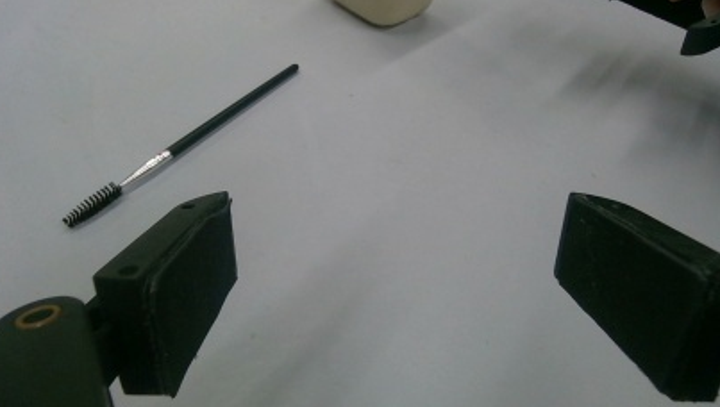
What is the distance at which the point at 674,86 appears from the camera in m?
0.374

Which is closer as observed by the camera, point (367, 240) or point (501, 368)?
point (501, 368)

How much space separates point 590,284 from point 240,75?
0.806ft

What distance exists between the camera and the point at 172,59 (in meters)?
0.260

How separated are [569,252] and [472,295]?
10.6 centimetres

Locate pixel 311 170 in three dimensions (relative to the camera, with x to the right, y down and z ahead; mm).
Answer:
(-28, -19, 223)

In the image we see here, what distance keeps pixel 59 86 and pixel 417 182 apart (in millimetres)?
218

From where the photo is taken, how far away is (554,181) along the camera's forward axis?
0.259 m

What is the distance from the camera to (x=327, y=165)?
0.749ft

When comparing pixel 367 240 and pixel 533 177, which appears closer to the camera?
pixel 367 240

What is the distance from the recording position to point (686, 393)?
0.221ft

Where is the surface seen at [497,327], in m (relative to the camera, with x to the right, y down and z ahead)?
(0.065, 0.059, 0.185)

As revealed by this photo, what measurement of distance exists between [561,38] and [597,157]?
0.579ft

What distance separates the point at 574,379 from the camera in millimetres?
176

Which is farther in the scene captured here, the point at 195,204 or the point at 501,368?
the point at 501,368

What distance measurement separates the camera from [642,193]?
0.269 meters

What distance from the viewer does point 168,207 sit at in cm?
18.9

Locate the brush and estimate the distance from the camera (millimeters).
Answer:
[195,134], 217 millimeters
